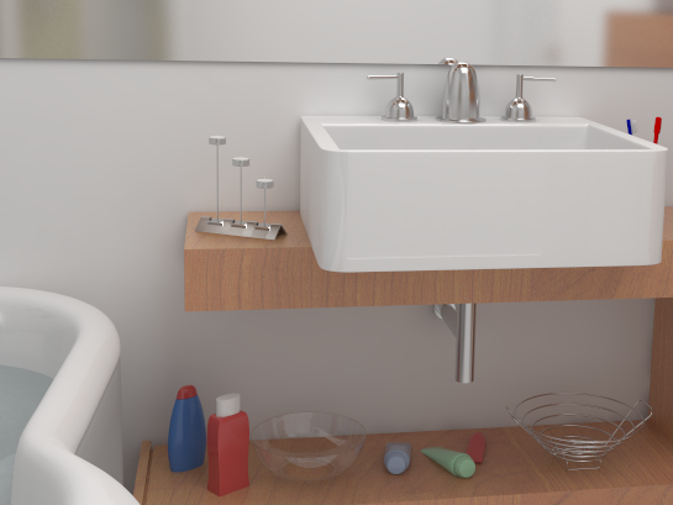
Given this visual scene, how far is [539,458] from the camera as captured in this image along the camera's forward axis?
249cm

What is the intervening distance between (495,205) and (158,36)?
86 cm

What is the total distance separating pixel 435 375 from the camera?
8.59 ft

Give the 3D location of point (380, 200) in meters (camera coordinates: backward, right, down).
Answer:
(-1.94, 0.08, -0.09)

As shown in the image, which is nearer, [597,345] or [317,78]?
[317,78]

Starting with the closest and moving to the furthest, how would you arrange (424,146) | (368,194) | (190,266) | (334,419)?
(368,194)
(190,266)
(424,146)
(334,419)

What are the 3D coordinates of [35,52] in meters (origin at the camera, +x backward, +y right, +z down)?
(-2.34, -0.63, -0.42)

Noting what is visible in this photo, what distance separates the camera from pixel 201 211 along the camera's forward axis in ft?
8.09

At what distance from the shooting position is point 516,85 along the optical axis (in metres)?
2.40

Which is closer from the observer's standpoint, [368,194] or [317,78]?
[368,194]

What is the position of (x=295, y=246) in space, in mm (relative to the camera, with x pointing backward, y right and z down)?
(-2147, -78, -13)

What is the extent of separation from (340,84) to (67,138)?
1.96ft

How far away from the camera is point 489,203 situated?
1964 millimetres

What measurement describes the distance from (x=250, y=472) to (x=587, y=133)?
104cm

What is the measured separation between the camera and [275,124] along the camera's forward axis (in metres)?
2.44

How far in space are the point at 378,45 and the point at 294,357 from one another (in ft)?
2.44

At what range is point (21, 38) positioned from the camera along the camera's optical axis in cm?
233

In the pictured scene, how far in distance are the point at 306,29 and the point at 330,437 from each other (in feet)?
3.00

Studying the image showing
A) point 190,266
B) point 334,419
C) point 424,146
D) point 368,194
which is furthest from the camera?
point 334,419

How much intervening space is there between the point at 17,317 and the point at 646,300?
1.44 meters

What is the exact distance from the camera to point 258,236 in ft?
7.27

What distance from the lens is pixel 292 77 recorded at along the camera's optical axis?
7.93 feet
